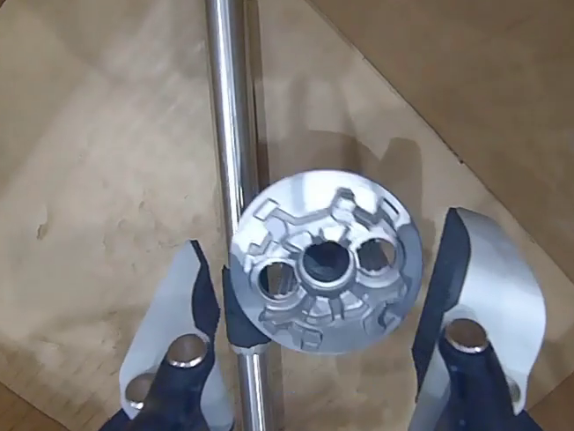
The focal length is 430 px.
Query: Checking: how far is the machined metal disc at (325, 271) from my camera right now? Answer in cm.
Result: Looks like 12.9 cm.
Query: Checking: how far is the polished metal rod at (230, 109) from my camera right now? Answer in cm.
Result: Looks like 15.2 cm.
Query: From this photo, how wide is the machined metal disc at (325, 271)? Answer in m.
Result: 0.056 m or so.
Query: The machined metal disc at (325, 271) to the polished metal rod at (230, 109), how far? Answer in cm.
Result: 7.0 cm or so.
